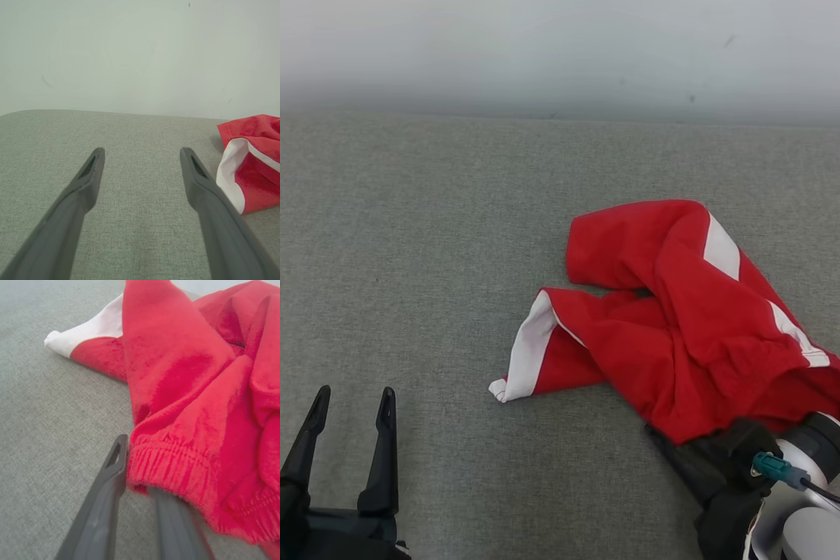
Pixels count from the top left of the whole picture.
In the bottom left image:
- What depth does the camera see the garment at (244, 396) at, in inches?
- 3.6 in
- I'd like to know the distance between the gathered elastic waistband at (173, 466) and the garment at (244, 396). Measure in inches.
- 2.1 in
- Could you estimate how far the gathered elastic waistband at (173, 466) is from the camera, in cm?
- 7.0 cm
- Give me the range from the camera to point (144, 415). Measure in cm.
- 10.1 cm
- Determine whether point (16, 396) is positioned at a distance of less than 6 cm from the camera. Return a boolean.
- False
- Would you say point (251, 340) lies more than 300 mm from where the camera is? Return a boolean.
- False
